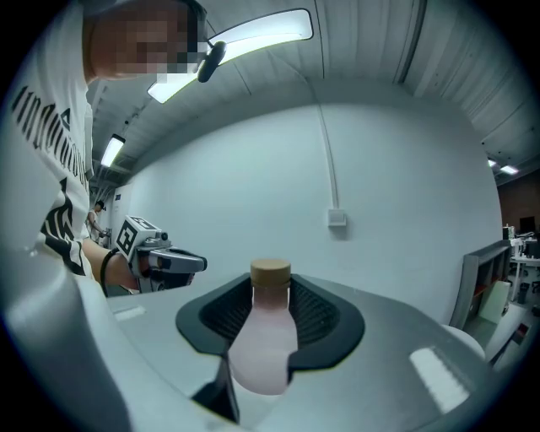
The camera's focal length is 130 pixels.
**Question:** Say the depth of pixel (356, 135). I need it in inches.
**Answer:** Approximately 25.9in

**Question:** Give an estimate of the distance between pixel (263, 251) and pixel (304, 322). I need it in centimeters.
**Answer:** Approximately 67.8cm

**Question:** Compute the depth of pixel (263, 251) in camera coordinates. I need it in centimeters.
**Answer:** Approximately 73.0cm

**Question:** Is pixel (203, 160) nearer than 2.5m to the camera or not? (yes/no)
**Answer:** Yes

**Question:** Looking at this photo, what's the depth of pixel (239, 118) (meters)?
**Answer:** Approximately 0.975m

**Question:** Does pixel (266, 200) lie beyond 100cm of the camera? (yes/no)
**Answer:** No

